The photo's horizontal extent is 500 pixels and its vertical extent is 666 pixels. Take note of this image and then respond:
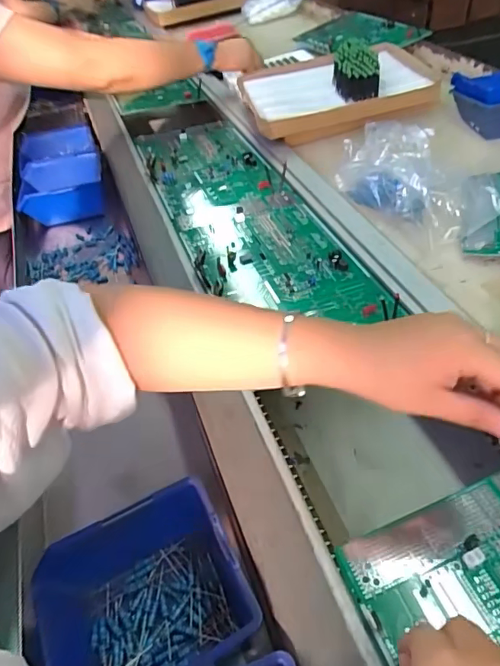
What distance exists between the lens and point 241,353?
344 mm

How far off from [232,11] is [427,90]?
1.362 m

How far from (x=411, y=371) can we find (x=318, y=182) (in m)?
0.532

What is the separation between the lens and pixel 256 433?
0.420m

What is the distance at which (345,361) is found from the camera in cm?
31.3

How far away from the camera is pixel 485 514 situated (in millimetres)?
359

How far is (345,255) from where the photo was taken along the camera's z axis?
1.917 feet

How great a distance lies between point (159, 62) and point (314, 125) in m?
0.363

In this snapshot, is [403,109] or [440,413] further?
[403,109]

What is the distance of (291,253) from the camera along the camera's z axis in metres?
0.624

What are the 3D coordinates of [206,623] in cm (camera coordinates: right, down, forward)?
(-3.0, 20.7, 36.7)

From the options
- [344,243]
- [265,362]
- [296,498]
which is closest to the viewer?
[265,362]

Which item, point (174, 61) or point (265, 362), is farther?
point (174, 61)

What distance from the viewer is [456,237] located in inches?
23.20

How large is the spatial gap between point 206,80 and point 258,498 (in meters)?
1.099

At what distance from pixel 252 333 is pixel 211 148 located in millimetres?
651

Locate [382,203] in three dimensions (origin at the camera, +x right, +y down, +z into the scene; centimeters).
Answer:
(18.3, -18.0, 66.0)

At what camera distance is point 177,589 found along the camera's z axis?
382 mm

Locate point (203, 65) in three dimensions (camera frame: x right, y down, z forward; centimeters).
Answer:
(-9.5, -56.6, 102.0)

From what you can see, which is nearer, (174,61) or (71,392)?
(71,392)

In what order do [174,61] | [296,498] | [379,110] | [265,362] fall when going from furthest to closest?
1. [174,61]
2. [379,110]
3. [296,498]
4. [265,362]

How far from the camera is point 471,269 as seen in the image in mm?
567

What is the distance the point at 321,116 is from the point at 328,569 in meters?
0.697
